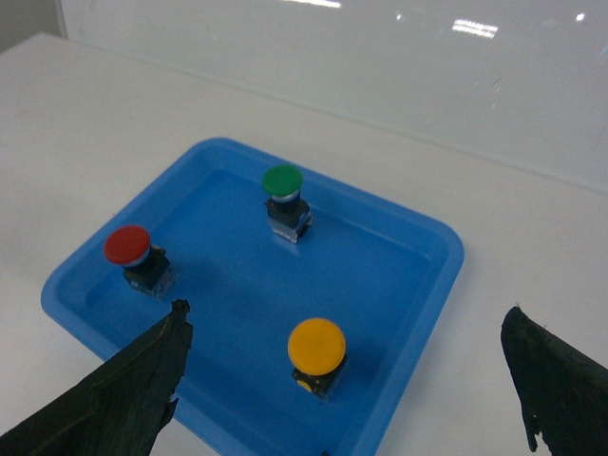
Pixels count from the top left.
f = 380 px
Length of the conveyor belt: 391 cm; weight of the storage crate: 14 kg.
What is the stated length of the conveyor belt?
391 cm
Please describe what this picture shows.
A blue tray on a pale surface holds three small dark objects with round coloured tops, with dark gripper fingers visible at the lower edges.
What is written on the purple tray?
The tray is blue, and no writing is visible on it.
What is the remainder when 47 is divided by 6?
The remainder is 5.
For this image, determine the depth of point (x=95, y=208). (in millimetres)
452 mm
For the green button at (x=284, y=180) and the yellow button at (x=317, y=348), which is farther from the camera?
the green button
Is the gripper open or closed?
The gripper appears to be open, with its fingers far apart.
